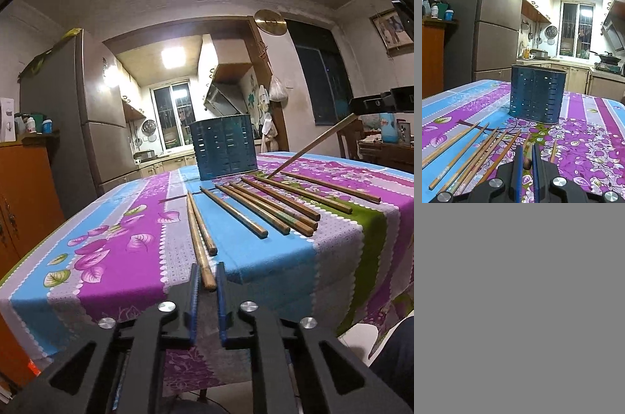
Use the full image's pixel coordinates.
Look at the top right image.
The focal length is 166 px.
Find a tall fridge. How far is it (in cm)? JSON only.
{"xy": [480, 21], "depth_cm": 95.3}
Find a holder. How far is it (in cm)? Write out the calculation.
Pixel: (537, 96)
Edge pixels: (531, 121), (539, 67)
Size in the image = √((539 − 531)² + (121 − 67)²) = 55 px
Physical size ≈ 14.5 cm
Depth = focal length × physical size ÷ size in the image = 166 × 14.5 ÷ 55 = 43.8 cm
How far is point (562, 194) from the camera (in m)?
0.071
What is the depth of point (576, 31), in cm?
336.5
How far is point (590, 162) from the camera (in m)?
0.291
